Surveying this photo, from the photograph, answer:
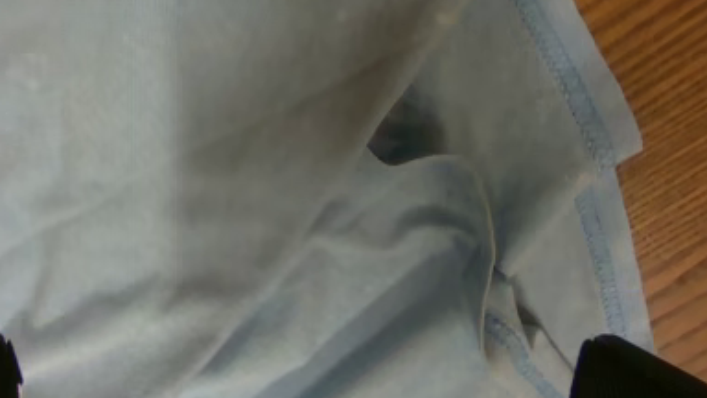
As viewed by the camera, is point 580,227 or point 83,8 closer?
point 83,8

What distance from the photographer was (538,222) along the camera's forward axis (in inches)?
8.66

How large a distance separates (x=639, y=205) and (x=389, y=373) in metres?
0.112

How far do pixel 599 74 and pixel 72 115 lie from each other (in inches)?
6.97

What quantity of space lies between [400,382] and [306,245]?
7.2 centimetres

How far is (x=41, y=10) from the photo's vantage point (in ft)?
0.596

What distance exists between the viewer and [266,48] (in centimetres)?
19.0

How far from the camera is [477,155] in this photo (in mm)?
209

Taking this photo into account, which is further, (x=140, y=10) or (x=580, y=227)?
(x=580, y=227)

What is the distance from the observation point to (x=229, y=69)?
0.193m

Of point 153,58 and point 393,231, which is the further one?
point 393,231

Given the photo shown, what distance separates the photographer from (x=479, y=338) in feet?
0.789

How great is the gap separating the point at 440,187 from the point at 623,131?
2.45 inches

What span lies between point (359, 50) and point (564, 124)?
0.239ft

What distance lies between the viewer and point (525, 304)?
9.25 inches

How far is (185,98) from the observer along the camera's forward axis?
0.644 feet

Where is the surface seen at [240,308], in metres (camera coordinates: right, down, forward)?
(-0.044, 0.042, 0.232)

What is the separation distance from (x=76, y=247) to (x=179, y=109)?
0.231ft

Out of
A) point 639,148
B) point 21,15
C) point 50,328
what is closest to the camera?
point 21,15

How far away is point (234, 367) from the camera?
0.797ft

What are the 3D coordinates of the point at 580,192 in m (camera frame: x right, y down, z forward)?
(0.078, -0.003, 0.216)

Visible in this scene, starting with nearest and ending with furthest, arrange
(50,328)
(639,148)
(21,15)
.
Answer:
1. (21,15)
2. (639,148)
3. (50,328)

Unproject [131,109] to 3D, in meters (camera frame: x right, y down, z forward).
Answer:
(-0.076, -0.031, 0.197)
